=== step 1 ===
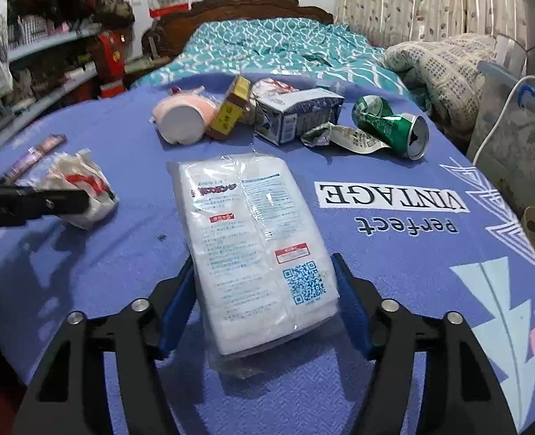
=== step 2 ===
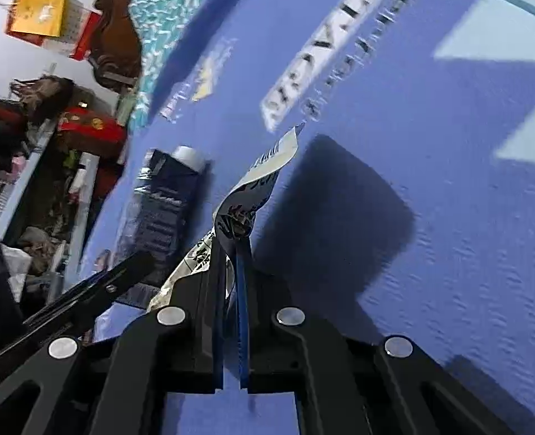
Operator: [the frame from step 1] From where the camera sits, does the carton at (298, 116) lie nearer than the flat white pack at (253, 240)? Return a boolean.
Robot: false
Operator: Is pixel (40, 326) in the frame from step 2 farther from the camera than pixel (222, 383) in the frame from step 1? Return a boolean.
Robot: true
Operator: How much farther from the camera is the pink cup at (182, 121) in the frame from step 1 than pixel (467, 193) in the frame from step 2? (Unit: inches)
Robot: 6.2 in
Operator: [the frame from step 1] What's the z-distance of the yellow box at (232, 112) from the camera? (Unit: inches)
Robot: ~9.5 in
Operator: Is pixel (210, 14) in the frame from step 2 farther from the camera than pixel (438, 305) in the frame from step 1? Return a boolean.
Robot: true
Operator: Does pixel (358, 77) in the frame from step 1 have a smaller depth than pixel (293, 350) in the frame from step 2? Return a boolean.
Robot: false
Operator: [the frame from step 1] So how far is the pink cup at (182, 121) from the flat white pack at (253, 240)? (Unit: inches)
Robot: ~8.0 in
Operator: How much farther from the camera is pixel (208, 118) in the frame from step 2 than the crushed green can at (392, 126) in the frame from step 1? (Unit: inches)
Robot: 2.8 in
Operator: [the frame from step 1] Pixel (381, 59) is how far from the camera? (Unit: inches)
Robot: ~26.2 in
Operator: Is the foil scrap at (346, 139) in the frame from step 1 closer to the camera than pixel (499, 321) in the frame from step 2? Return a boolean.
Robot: false
